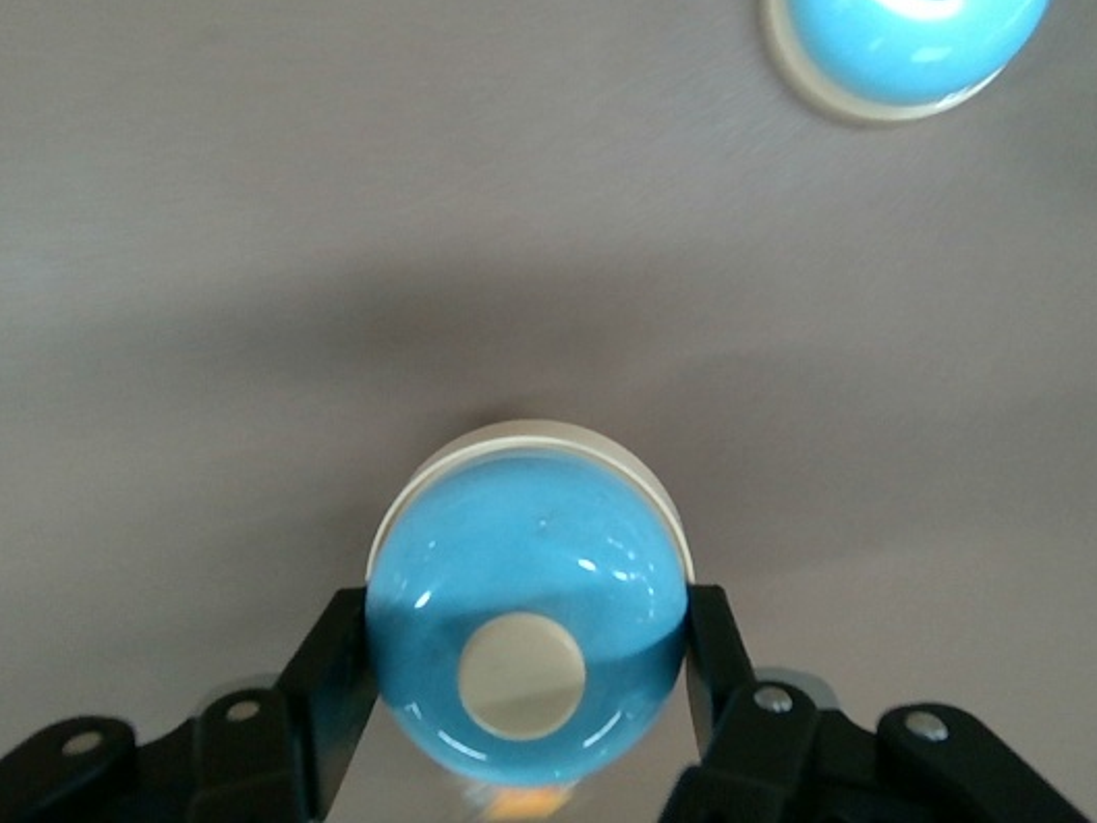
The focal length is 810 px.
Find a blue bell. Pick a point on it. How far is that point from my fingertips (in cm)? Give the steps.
Where the fingertips would meet: at (528, 620), depth ≈ 16.4 cm
Blue bell: at (525, 625), depth ≈ 12.4 cm
Ahead = object depth − fingertip depth = 12.4 − 16.4 = -4.0 cm
Right of the fingertips ≈ 0.2 cm
Down from the fingertips ≈ -1.4 cm
Distance = √(ahead² + right² + down²) = √((-4.0)² + 0.2² + (-1.4)²) = 4.2 cm
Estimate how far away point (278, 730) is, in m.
0.107
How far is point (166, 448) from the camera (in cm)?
23.0
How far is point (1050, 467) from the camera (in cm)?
22.0
